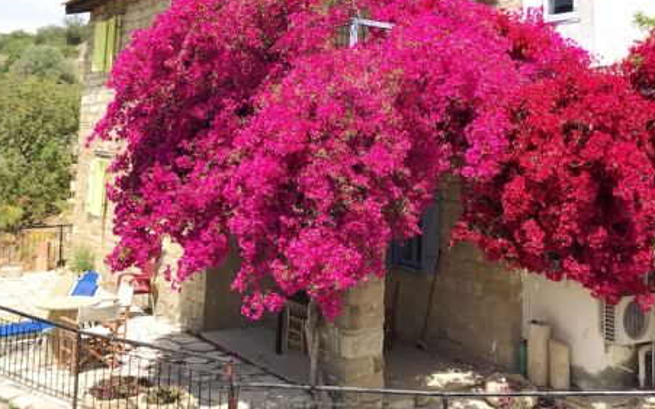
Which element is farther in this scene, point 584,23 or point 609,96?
point 584,23

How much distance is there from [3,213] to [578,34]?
15.9 m

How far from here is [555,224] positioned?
6.86 metres

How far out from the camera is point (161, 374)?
8.77m

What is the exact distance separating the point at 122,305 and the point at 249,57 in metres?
4.80

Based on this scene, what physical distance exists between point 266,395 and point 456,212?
3.95 meters

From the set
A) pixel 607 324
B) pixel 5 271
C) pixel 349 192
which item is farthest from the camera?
pixel 5 271

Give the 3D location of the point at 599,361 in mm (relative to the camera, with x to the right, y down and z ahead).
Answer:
(3516, 2036, 8380)

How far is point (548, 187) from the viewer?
686cm

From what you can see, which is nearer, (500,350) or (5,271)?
(500,350)

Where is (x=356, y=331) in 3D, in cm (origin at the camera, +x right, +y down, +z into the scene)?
(33, 145, 741)

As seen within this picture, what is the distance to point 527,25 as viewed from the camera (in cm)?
841

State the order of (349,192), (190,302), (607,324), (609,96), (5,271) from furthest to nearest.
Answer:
1. (5,271)
2. (190,302)
3. (607,324)
4. (609,96)
5. (349,192)

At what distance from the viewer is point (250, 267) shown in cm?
625

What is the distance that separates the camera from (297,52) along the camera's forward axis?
6900 millimetres

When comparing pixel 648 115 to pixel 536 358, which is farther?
pixel 536 358

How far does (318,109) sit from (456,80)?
1.87 meters

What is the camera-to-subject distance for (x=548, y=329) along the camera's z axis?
867 centimetres

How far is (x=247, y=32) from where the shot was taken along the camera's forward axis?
22.7 feet

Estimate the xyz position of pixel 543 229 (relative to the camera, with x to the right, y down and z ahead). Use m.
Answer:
(2.38, 0.28, 7.05)

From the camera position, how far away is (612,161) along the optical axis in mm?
6396

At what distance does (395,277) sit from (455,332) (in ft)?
4.93

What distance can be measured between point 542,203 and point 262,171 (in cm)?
312
